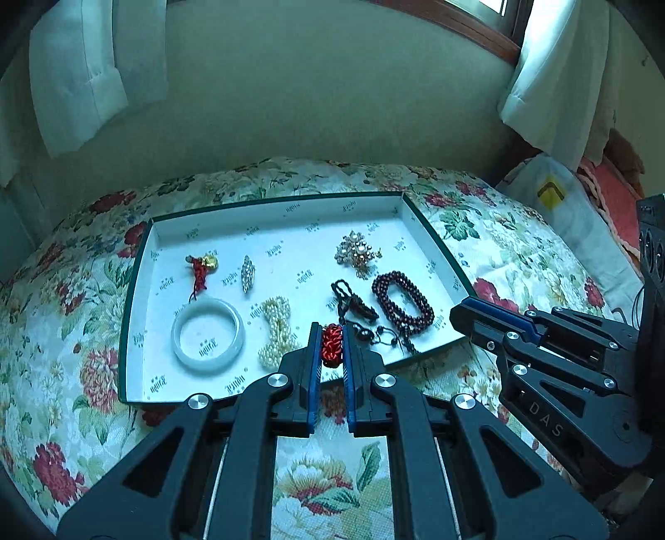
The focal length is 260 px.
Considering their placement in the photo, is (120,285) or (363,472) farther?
(120,285)

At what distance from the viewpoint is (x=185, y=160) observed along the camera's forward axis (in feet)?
1.317

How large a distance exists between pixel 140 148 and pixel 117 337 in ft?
1.205

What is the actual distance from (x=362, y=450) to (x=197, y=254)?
0.831ft

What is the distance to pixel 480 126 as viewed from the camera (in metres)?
0.538

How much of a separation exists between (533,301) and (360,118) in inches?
18.28

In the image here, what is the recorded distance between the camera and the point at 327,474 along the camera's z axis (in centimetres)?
14.3

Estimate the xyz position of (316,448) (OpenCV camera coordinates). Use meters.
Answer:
(-0.011, 0.135, 0.157)

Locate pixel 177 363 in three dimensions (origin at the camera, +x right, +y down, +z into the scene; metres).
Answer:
(-0.132, 0.082, 0.179)

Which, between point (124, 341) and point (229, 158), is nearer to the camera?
point (124, 341)

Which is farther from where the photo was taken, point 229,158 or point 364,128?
point 364,128

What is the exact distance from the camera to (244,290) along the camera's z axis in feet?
0.767

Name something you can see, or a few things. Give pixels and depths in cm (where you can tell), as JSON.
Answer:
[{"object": "green jewelry box", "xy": [137, 266], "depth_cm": 20.3}, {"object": "white bangle", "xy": [208, 335]}, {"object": "floral bedspread", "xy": [478, 233], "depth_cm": 35.5}, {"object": "red knotted charm", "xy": [331, 345], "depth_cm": 11.2}, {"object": "wall", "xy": [316, 92], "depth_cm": 40.0}]

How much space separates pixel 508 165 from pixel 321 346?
2.755 feet

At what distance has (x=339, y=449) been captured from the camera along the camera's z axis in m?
0.158

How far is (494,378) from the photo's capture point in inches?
8.02

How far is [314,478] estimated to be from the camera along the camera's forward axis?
5.51 inches

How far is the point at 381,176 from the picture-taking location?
455mm
